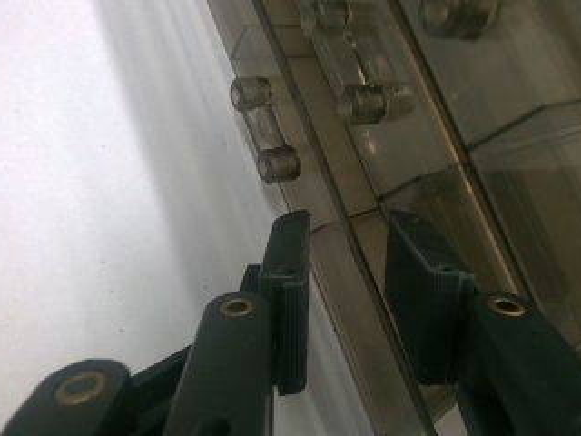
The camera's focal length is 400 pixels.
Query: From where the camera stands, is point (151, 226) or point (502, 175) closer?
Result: Point (502, 175)
